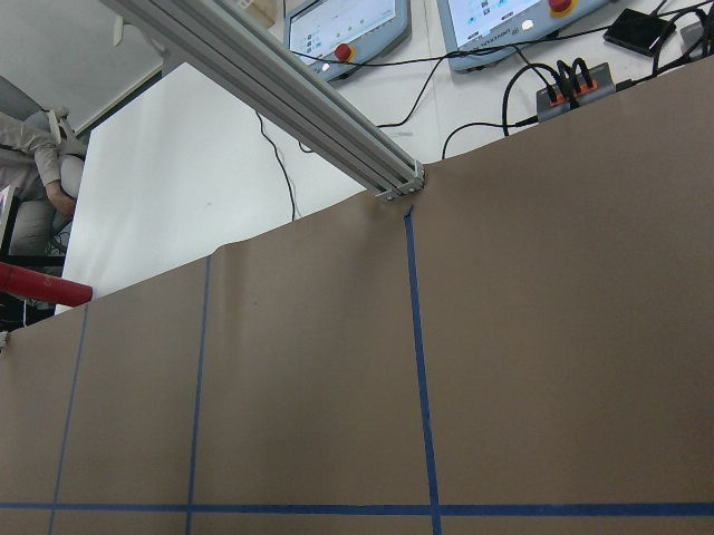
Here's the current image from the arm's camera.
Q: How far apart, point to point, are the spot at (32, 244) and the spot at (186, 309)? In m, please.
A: about 1.851 metres
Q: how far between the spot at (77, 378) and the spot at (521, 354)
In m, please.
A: about 0.906 metres
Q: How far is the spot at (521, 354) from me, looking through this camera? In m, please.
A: about 0.522 metres
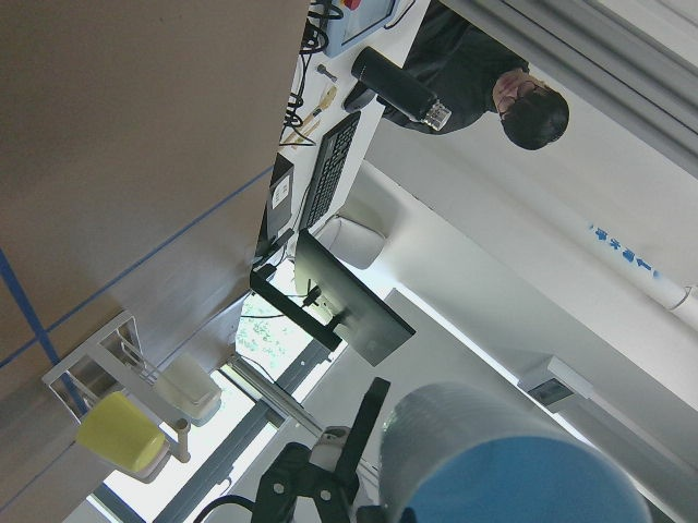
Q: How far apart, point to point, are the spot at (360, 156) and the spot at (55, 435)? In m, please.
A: about 1.125 metres
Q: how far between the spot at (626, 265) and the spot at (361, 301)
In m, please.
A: about 1.783 metres
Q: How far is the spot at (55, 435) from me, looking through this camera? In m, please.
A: about 0.773 metres
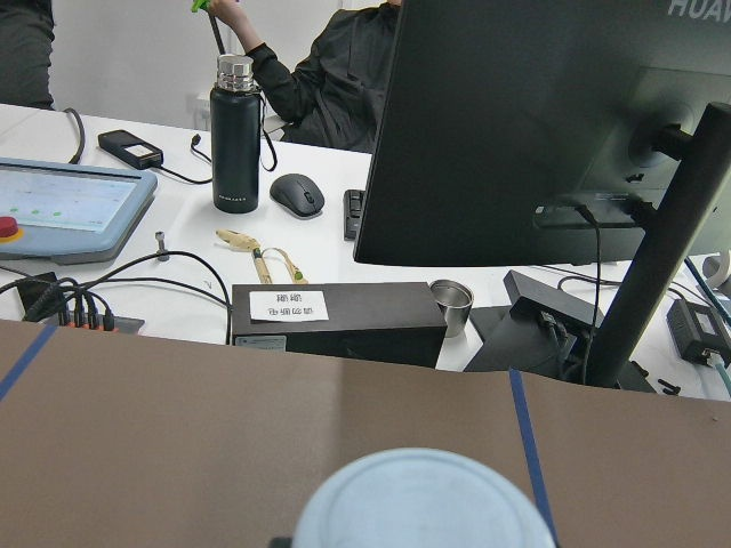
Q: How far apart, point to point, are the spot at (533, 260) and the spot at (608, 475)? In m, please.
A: about 0.238 metres
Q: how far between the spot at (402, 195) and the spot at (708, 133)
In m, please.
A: about 0.255 metres
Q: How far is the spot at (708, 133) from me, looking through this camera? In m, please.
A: about 0.429 metres
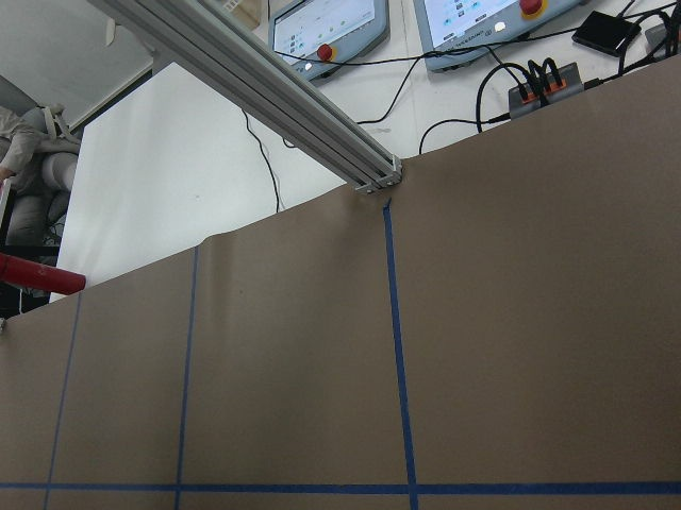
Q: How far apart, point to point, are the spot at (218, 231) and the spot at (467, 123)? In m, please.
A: about 0.559 metres
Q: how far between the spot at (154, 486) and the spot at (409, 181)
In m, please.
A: about 0.613 metres
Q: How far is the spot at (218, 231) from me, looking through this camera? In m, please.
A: about 1.039 metres
